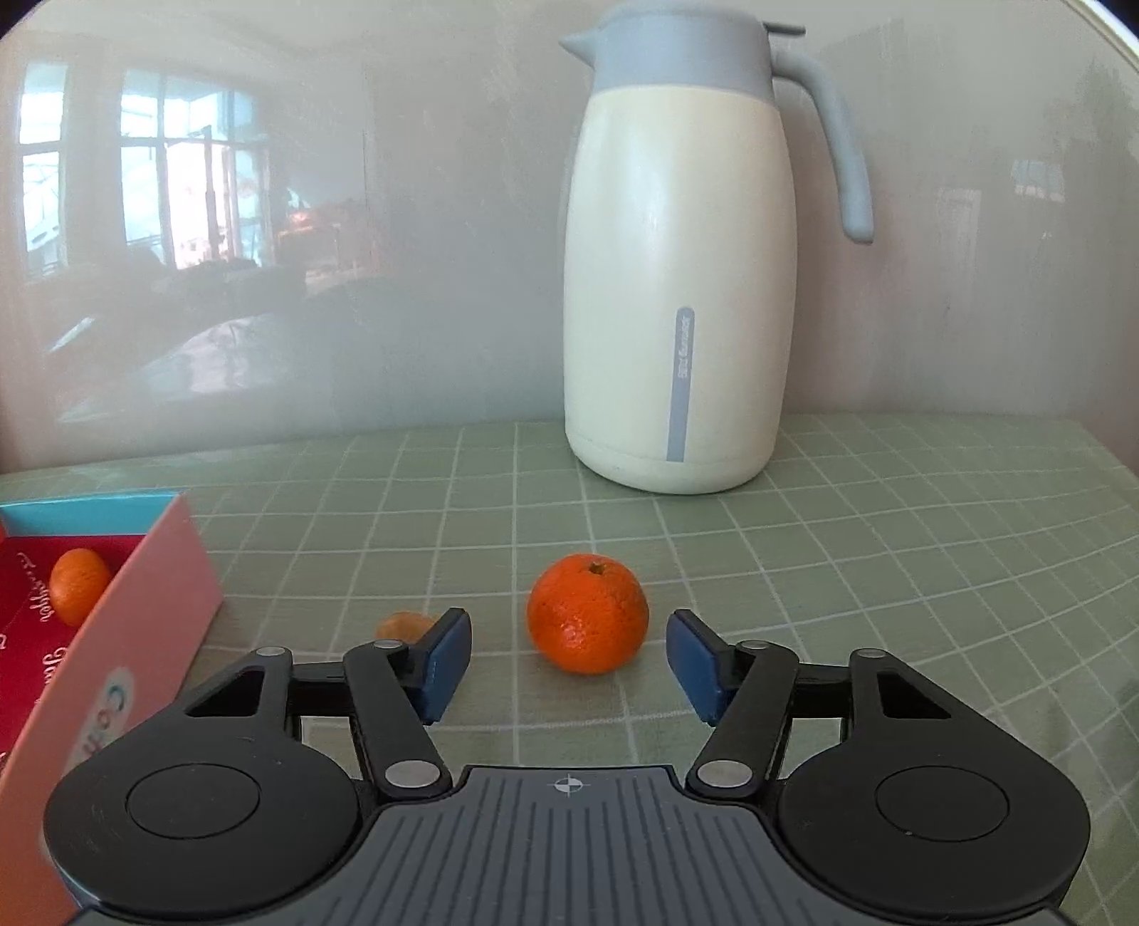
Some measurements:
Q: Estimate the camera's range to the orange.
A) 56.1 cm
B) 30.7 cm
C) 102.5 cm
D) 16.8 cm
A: D) 16.8 cm
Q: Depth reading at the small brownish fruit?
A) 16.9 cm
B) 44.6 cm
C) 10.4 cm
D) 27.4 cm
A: A) 16.9 cm
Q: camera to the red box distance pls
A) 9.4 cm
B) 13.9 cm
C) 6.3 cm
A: B) 13.9 cm
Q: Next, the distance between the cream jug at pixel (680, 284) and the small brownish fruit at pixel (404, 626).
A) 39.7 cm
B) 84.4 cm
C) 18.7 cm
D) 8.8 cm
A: C) 18.7 cm
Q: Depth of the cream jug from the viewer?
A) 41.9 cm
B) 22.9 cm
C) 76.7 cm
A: B) 22.9 cm
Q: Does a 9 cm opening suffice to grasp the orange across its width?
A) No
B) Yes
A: B) Yes
